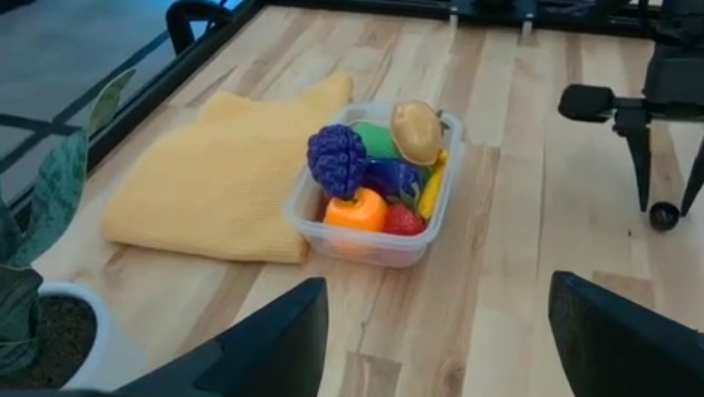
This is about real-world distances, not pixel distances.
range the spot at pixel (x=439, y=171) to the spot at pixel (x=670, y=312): 0.210 m
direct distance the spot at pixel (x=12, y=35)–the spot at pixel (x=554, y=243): 3.453 m
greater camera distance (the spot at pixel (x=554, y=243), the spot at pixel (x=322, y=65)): the spot at pixel (x=322, y=65)
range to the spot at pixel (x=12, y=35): 2.955 m
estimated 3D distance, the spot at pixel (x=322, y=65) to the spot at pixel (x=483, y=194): 0.311 m
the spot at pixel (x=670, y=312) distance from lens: 0.345 m
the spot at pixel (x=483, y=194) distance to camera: 0.454 m
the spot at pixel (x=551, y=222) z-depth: 0.421 m
